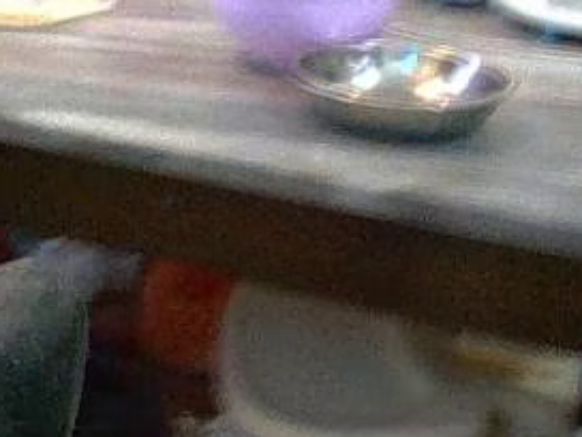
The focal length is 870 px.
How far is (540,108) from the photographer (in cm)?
57.3

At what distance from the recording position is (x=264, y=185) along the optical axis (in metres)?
0.45

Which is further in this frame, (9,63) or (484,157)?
(9,63)

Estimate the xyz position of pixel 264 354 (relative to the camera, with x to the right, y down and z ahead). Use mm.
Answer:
(-32, 157, 998)

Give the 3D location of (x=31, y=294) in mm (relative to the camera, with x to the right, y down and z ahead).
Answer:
(-26, 8, 86)

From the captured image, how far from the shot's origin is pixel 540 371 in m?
1.01

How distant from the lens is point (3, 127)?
0.50 meters

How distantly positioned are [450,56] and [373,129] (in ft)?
0.33

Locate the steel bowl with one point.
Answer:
[399,84]

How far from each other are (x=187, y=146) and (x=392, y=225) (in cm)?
11.8

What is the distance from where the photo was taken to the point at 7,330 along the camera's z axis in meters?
0.08

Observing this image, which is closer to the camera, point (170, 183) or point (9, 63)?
point (170, 183)

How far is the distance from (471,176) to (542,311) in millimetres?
78

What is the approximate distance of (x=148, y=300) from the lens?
1134 mm

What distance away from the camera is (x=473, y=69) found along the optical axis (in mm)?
541

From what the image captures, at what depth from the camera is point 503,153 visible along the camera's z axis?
1.605ft

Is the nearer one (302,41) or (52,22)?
(302,41)

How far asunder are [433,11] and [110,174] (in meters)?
0.46
